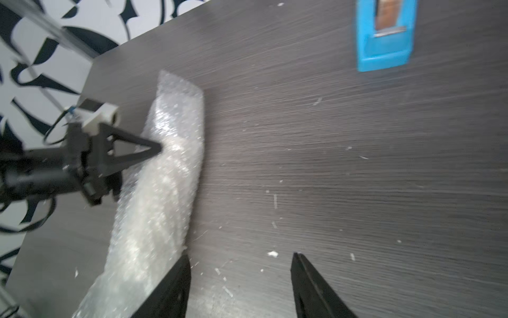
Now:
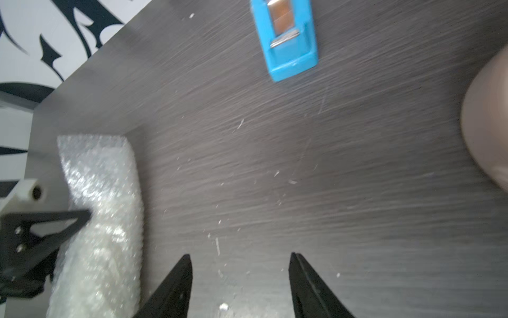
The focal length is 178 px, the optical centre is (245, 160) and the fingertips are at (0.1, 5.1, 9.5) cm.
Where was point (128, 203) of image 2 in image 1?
[195, 148]
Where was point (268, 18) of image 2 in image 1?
[372, 14]
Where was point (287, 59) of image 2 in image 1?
[382, 52]
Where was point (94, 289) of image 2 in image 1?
[159, 209]
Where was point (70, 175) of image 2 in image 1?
[160, 106]
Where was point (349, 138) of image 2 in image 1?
[429, 129]
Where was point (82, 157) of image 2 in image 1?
[172, 95]
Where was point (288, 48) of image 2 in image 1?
[387, 42]
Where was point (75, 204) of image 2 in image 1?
[152, 134]
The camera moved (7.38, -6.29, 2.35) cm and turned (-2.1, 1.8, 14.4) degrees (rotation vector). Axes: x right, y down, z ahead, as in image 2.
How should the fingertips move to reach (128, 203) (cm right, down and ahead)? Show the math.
Same point in image 1: (195, 148)
Lens distortion: small
With the camera's turn undone = (195, 148) rotated by (2.1, -1.8, -14.4) degrees = (187, 155)
Parallax in x = 187 - 128 = 59 px
Pixels from centre = 187 - 245 = -58 px
Depth = (focal length · move right - pixels from centre · move ahead) / parallax = (178 · 7.38 - (-58) · 2.35) / 59 = (1313.64 - (-136.3)) / 59 = 1449.94 / 59 = 24.6 cm
Right of the camera ≈ -16.2 cm
Down from the camera ≈ 5.6 cm
Offset = (right, down, depth) - fingertips = (-16.2, 5.6, 24.6) - (0.1, 5.1, 9.5) = (-16.3, 0.5, 15.1) cm
Is that point where the fingertips would close? no
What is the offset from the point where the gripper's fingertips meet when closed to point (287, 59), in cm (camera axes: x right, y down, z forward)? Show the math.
Same point in image 1: (382, 52)
Lens distortion: small
With the camera's turn undone = (382, 52) rotated by (2.1, -1.8, -14.4) degrees = (345, 15)
Parallax in x = 345 - 287 = 58 px
Pixels from centre = 345 - 245 = 100 px
Depth = (focal length · move right - pixels from centre · move ahead) / parallax = (178 · 7.38 - 100 · 2.35) / 58 = (1313.64 - 235) / 58 = 1078.64 / 58 = 18.6 cm
Right of the camera ≈ 4.4 cm
Down from the camera ≈ -9.9 cm
Offset = (right, down, depth) - fingertips = (4.4, -9.9, 18.6) - (0.1, 5.1, 9.5) = (4.3, -15.0, 9.1) cm
Is that point where the fingertips would close? no
